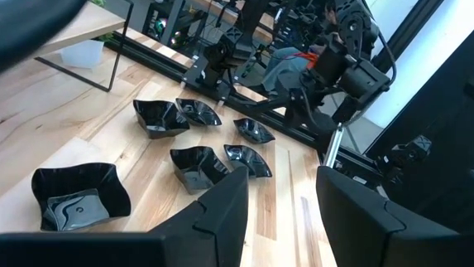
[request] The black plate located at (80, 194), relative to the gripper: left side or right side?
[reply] left
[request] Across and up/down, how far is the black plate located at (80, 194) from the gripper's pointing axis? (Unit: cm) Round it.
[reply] 23 centimetres to the left; 13 centimetres down
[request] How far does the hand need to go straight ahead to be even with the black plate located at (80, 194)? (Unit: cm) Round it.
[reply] 19 centimetres
